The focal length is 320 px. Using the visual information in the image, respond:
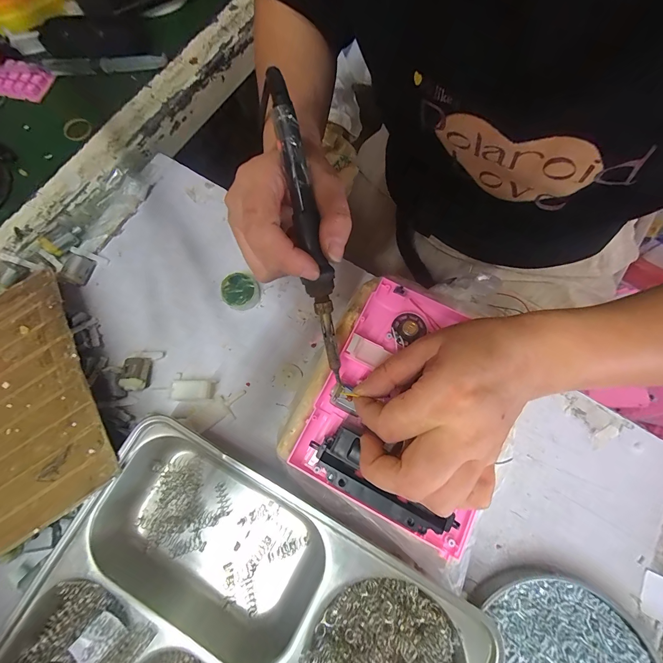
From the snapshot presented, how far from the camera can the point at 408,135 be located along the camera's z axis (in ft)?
1.212

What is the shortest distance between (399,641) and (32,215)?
18.56 inches

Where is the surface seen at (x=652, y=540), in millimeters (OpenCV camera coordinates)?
(252, 164, 250)

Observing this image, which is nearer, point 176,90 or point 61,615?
point 61,615

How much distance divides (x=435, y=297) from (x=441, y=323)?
0.074 ft

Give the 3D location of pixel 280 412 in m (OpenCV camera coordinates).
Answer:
(-0.045, 0.071, 0.280)

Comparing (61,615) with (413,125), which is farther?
(413,125)

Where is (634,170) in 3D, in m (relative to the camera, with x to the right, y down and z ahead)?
(0.172, -0.092, 0.181)

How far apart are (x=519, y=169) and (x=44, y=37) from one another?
0.536m

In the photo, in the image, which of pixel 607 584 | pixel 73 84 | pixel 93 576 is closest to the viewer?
pixel 93 576

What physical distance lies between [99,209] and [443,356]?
37.1 centimetres

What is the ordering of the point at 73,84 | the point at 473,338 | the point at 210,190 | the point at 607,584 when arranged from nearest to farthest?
the point at 473,338, the point at 607,584, the point at 210,190, the point at 73,84

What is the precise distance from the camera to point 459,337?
195 mm

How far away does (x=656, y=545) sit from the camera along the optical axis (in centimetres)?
24.9

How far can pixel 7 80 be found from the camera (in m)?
0.368

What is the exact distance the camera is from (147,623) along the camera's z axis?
0.206 metres

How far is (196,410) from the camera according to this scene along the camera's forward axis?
27.8 centimetres

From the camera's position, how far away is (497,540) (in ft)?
0.826

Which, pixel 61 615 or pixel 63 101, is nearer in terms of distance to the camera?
pixel 61 615

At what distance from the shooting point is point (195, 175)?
33.9cm

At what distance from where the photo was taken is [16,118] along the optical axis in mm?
363

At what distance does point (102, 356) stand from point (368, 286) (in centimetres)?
24.6

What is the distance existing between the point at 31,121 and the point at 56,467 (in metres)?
0.396
